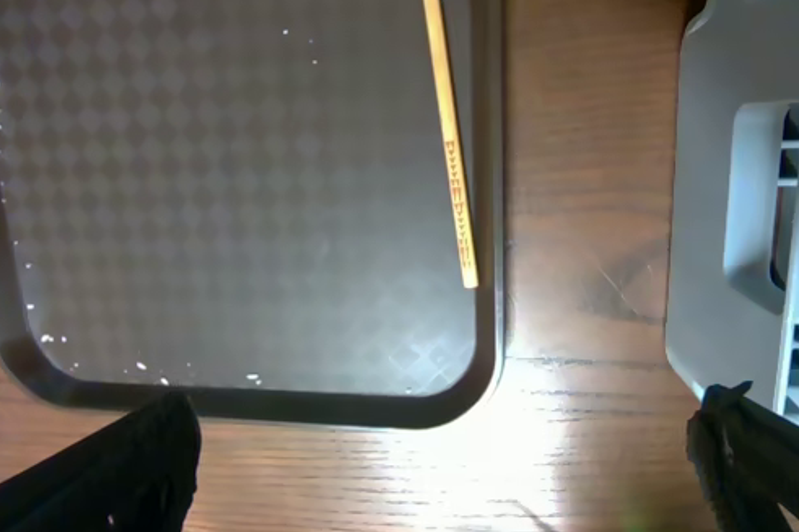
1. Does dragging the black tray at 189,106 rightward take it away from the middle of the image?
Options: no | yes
no
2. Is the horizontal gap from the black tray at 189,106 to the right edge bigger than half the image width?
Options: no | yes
yes
